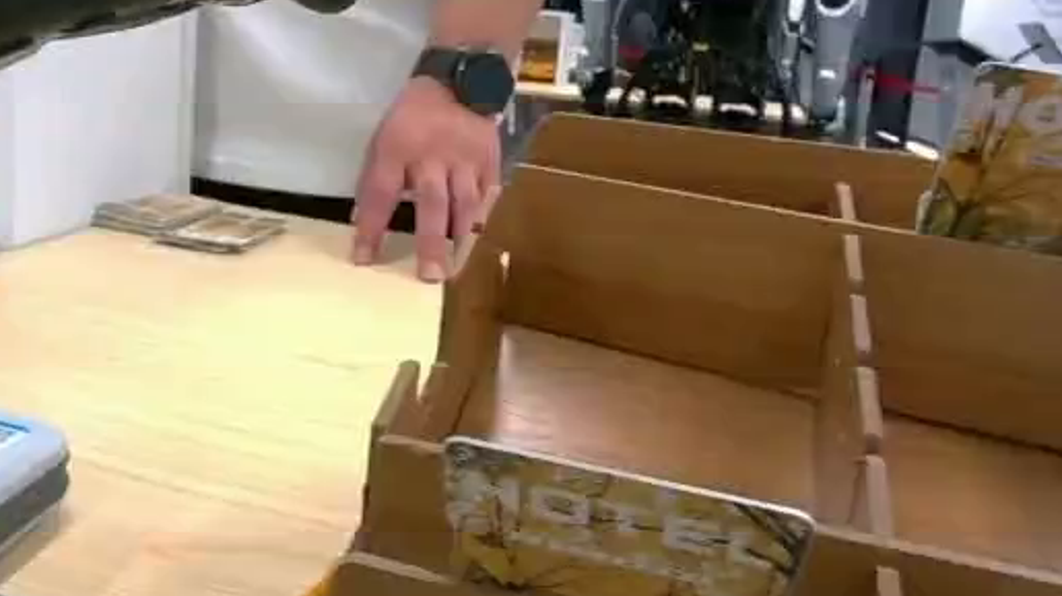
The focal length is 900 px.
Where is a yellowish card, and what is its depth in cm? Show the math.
Pixel: (669, 555)
Edge pixels: (449, 509), (791, 585)
Size in pixels = √((791 − 449)² + (585 − 509)²) = 350 px
Real size ≈ 5.4 cm
Distance = focal length × real size / size in pixels = 900 × 5.4 / 350 = 13.9 cm
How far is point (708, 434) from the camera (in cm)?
23.7
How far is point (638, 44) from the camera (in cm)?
226.8
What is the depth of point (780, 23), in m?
2.08
